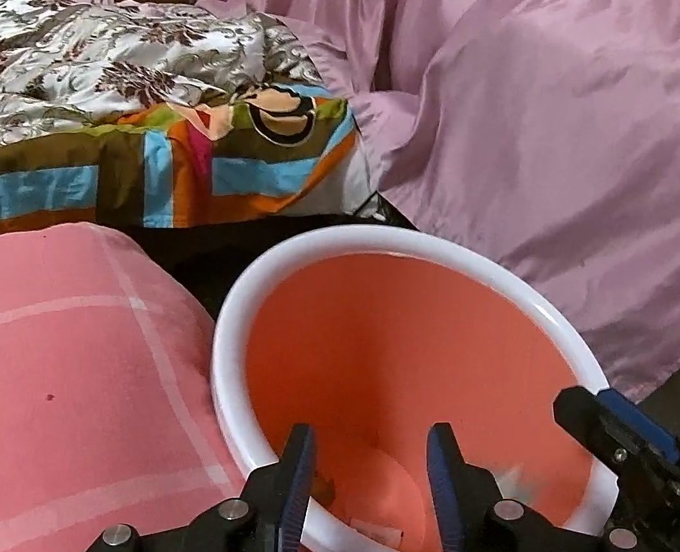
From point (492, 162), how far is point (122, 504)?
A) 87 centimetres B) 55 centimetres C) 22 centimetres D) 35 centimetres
B
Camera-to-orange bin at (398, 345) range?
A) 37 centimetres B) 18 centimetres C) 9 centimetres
A
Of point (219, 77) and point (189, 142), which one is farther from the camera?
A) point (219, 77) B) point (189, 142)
A
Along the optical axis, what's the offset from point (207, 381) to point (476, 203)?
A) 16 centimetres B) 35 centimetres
B
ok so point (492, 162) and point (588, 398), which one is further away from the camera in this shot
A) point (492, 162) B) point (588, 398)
A
